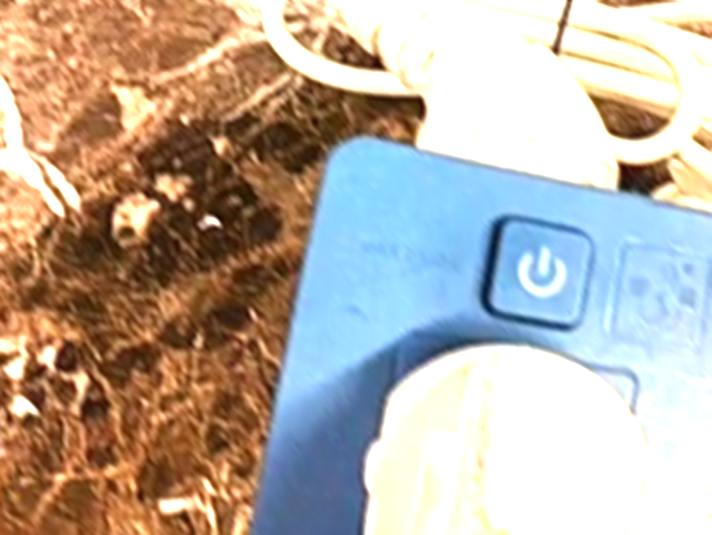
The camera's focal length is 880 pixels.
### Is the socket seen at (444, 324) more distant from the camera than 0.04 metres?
Yes.

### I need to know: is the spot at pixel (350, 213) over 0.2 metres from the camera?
No.

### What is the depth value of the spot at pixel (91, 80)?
Maybe 0.262 metres.

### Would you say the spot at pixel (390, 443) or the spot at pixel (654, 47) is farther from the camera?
The more distant is the spot at pixel (654, 47).

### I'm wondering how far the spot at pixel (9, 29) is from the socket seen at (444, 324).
Approximately 0.214 metres.

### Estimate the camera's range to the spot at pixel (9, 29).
Around 0.262 metres.

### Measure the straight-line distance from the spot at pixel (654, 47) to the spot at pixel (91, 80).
That's roughly 0.170 metres.

